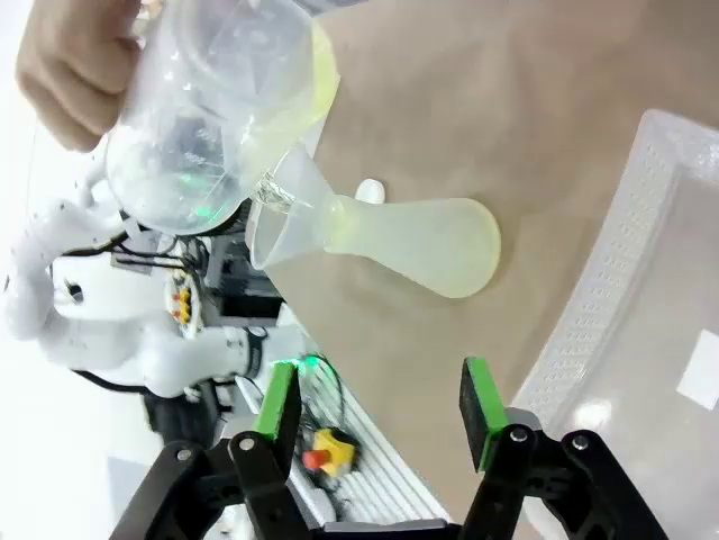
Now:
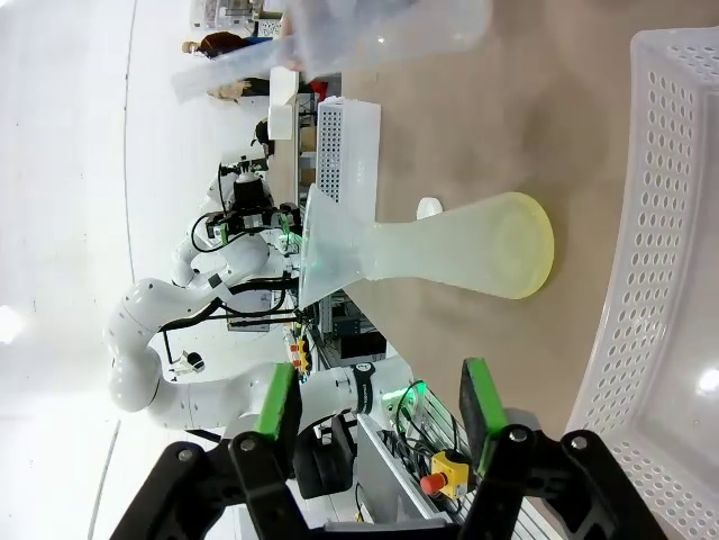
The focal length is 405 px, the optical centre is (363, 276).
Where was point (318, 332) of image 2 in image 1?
[202, 285]
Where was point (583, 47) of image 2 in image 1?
[577, 92]
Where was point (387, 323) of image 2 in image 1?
[294, 292]
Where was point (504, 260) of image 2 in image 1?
[455, 261]
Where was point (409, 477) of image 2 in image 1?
hidden
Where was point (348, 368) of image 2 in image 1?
[241, 330]
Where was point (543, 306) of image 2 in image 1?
[474, 309]
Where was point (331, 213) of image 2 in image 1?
[310, 179]
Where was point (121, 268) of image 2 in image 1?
[18, 182]
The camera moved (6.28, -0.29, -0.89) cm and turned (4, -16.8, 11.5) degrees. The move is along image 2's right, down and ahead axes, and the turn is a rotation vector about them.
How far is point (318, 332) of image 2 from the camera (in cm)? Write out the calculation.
In image 1: (202, 285)
Lens distortion: too large to triangulate
Depth ≈ 216.5 cm
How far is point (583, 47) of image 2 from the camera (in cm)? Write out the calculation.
In image 1: (577, 92)
Lens distortion: too large to triangulate
Depth ≈ 27.5 cm
